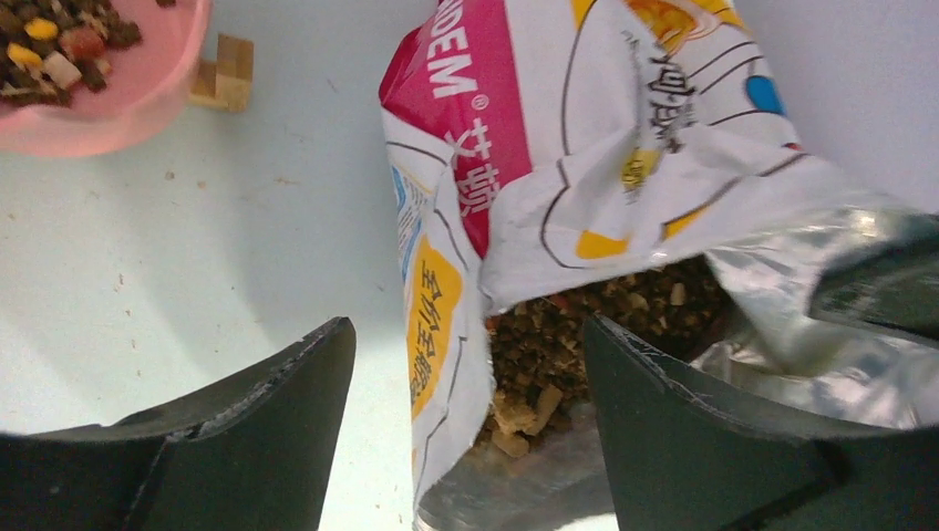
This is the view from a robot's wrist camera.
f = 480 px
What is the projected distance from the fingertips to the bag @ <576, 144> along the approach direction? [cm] 8.6 cm
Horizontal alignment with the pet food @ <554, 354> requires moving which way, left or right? right
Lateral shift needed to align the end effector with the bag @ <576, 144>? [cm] right by 4.5 cm
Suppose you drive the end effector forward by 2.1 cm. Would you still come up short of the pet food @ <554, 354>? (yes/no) yes
